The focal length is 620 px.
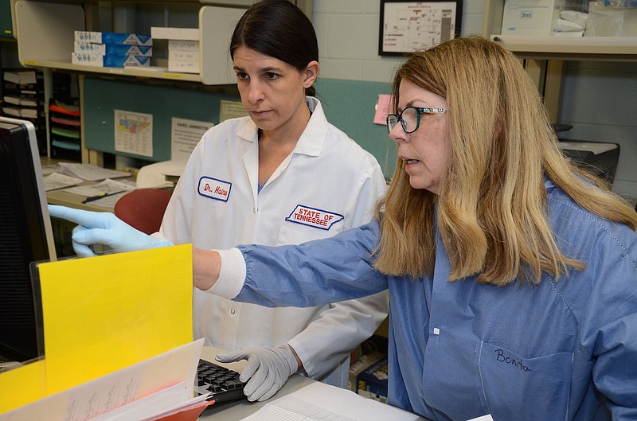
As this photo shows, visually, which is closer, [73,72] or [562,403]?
[562,403]

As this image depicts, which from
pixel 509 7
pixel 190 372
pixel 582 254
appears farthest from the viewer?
pixel 509 7

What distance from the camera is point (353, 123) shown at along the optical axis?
109 inches

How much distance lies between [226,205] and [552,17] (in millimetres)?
1188

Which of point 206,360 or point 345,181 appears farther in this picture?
point 345,181

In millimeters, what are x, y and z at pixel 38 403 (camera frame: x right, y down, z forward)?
(-285, 197, 634)

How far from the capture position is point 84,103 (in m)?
3.48

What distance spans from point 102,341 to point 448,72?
709 millimetres

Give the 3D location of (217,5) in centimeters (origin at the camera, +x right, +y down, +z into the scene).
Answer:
(-41, -84, 254)

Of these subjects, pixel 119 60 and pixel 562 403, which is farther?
pixel 119 60

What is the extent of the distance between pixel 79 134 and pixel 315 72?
7.48 feet

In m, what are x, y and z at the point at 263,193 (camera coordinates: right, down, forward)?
(-0.14, -0.04, 1.63)

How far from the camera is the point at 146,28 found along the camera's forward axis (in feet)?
11.1

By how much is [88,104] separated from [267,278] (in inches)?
105

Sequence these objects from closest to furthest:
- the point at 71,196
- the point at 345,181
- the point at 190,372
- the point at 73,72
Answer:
the point at 190,372 < the point at 345,181 < the point at 71,196 < the point at 73,72

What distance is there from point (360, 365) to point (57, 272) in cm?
212

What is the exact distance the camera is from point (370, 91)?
2719 mm

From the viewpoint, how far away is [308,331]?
144 cm

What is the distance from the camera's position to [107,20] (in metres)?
3.45

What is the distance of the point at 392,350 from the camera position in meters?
1.25

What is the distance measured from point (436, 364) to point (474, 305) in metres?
0.13

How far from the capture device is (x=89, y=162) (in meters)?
3.56

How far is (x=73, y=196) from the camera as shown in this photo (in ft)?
9.11
